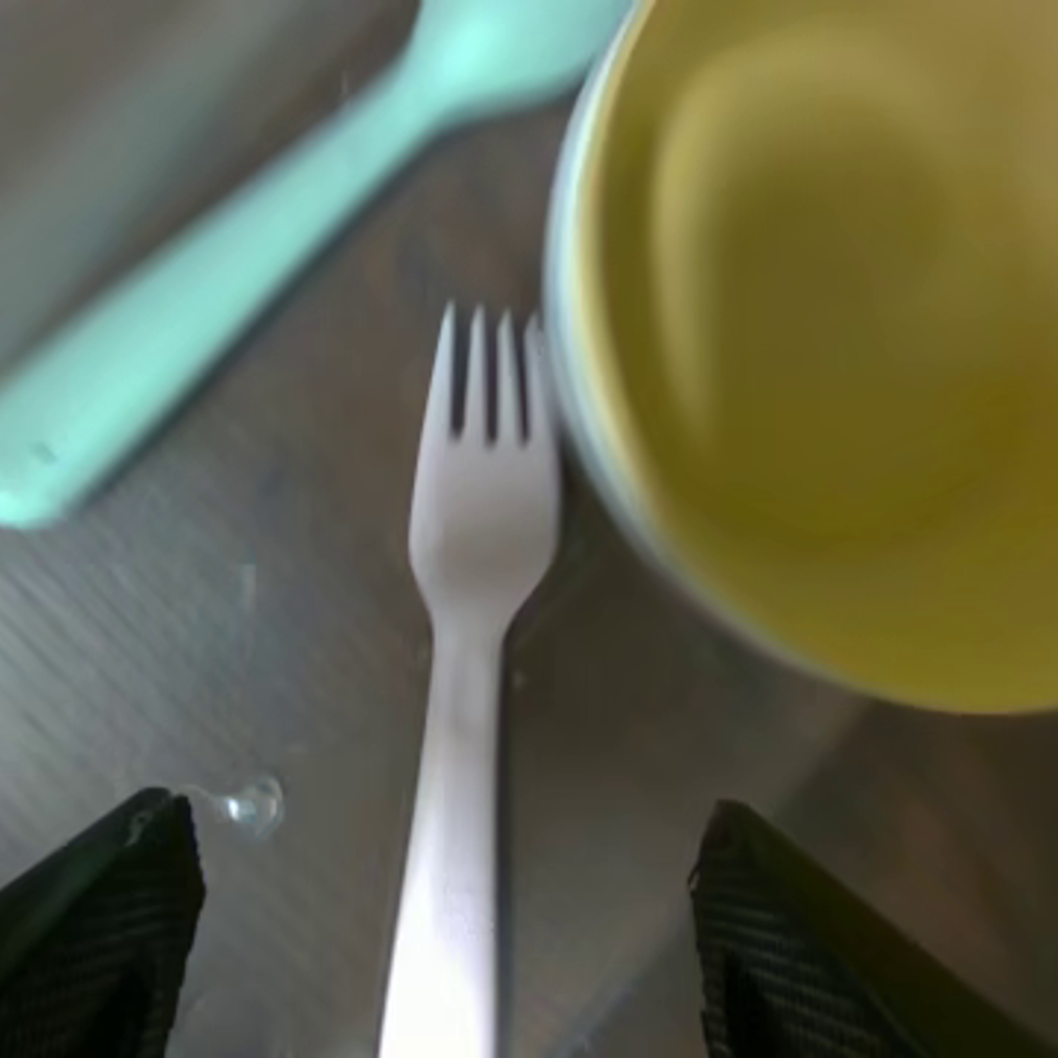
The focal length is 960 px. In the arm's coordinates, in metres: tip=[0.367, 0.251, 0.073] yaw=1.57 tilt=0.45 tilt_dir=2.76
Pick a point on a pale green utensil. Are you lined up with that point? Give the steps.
Pale green utensil: at (498, 54)
Spot straight below the gripper: (356, 710)
Gap right in the image ≈ 0.023 m
Gap up in the image ≈ 0.119 m
Image right, in the arm's axes = (cos(yaw), sin(yaw)) = (cos(1.57), sin(1.57)) = (0.001, 1.000)
Image up, in the arm's axes = (-sin(yaw), cos(yaw)) = (-1.000, 0.001)
Move = gap right * image right + gap up * image up = 0.023 * (0.001, 1.000) + 0.119 * (-1.000, 0.001) = (-0.119, 0.023) m
New position = tip + move = (0.367, 0.251) + (-0.119, 0.023) = (0.248, 0.274) m
Length of the move = sqrt((-0.119)^2 + 0.023^2) = 0.121 m
Lined up (within 0.02 m)? 0.121 >= 0.02, so no
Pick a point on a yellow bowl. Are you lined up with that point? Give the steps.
Yellow bowl: at (962, 245)
Spot straight below the gripper: (356, 710)
Gap right in the image ≈ 0.098 m
Gap up in the image ≈ 0.083 m
Image right, in the arm's axes = (cos(yaw), sin(yaw)) = (cos(1.57), sin(1.57)) = (0.001, 1.000)
Image up, in the arm's axes = (-sin(yaw), cos(yaw)) = (-1.000, 0.001)
Move = gap right * image right + gap up * image up = 0.098 * (0.001, 1.000) + 0.083 * (-1.000, 0.001) = (-0.083, 0.098) m
New position = tip + move = (0.367, 0.251) + (-0.083, 0.098) = (0.284, 0.349) m
Length of the move = sqrt((-0.083)^2 + 0.098^2) = 0.128 m
Lined up (within 0.02 m)? 0.128 >= 0.02, so no
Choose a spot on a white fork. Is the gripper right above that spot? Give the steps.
White fork: at (486, 501)
Spot straight below the gripper: (356, 710)
Gap right in the image ≈ 0.021 m
Gap up in the image ≈ 0.039 m
Image right, in the arm's axes = (cos(yaw), sin(yaw)) = (cos(1.57), sin(1.57)) = (0.001, 1.000)
Image up, in the arm's axes = (-sin(yaw), cos(yaw)) = (-1.000, 0.001)
Move = gap right * image right + gap up * image up = 0.021 * (0.001, 1.000) + 0.039 * (-1.000, 0.001) = (-0.039, 0.021) m
New position = tip + move = (0.367, 0.251) + (-0.039, 0.021) = (0.328, 0.272) m
Length of the move = sqrt((-0.039)^2 + 0.021^2) = 0.044 m
Lined up (within 0.02 m)? 0.044 >= 0.02, so no
